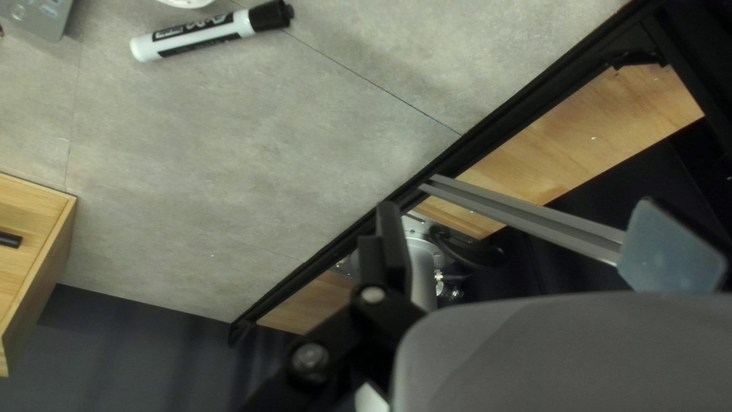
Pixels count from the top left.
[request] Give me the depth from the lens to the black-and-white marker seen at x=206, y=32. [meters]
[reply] 0.276 meters
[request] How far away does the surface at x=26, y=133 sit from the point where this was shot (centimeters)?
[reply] 39.4 centimeters
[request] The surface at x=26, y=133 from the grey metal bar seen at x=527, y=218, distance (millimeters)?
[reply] 464 millimeters
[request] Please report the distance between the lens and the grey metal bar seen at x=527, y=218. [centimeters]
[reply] 31.9 centimeters
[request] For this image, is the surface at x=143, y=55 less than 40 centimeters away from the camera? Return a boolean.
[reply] True
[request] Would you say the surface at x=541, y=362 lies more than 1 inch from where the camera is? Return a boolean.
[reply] True
